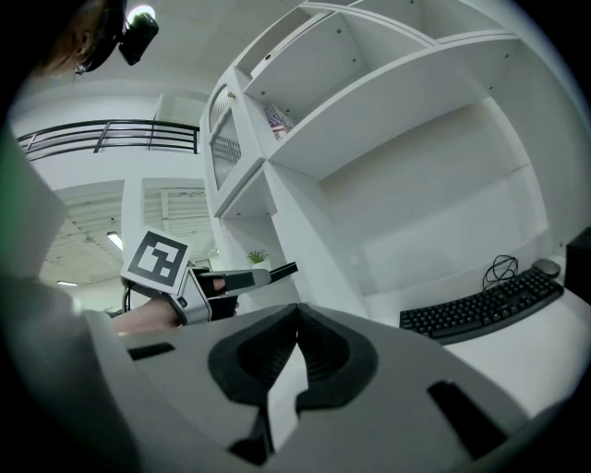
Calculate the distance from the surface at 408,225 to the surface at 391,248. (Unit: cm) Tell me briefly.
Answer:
Measured point to point, the surface at 408,225 and the surface at 391,248 are 8.9 centimetres apart.
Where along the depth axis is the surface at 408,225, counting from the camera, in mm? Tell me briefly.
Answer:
The estimated depth of the surface at 408,225 from the camera is 358 millimetres.
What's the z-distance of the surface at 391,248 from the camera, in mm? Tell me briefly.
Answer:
The distance between the lens and the surface at 391,248 is 398 millimetres.
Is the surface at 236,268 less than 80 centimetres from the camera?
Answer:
Yes
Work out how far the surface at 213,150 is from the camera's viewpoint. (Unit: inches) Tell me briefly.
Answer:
From where the picture was taken, the surface at 213,150 is about 17.1 inches away.
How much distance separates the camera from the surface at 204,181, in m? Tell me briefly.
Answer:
From where the picture was taken, the surface at 204,181 is about 1.528 metres away.
